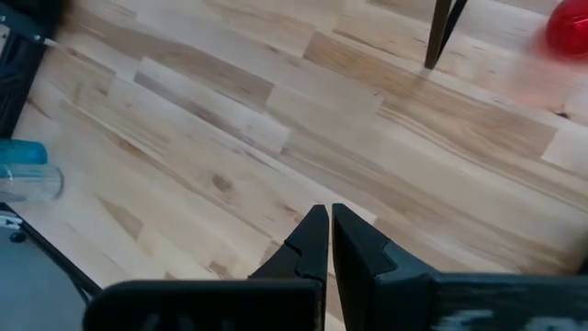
| the red vase at 568,21 alignment move from the tool axis | Right by 23.2 cm and up by 8.4 cm. |
| forward gap from the jaw tips along the gripper's axis to the red vase at 568,21 | 20.4 cm. |
